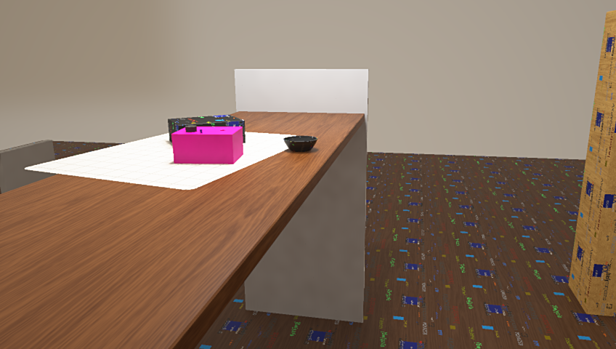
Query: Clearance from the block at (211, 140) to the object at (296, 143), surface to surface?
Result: About 10.2 cm.
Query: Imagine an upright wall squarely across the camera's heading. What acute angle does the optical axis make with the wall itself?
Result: About 75 deg.
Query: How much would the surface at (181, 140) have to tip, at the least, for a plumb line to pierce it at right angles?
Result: About 90 deg.
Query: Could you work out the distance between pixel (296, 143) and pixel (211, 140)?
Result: About 21.2 cm.
